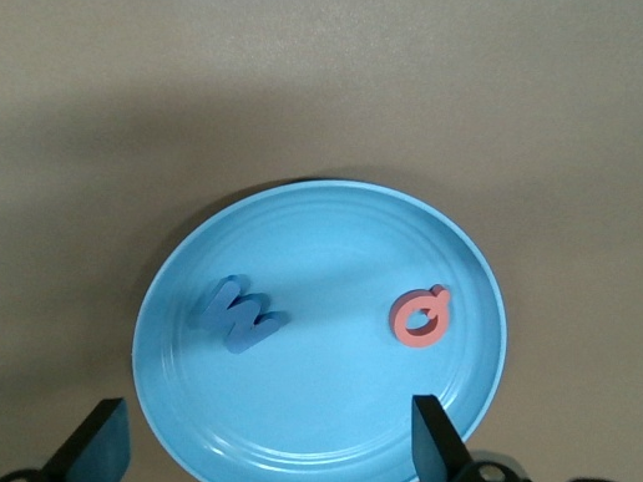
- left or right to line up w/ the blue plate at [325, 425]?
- Right.
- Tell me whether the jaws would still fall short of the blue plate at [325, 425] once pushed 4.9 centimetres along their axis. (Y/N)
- Y.
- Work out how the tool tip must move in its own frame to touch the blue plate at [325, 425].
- 2.6 centimetres right, 7.3 centimetres down, 11.7 centimetres forward.
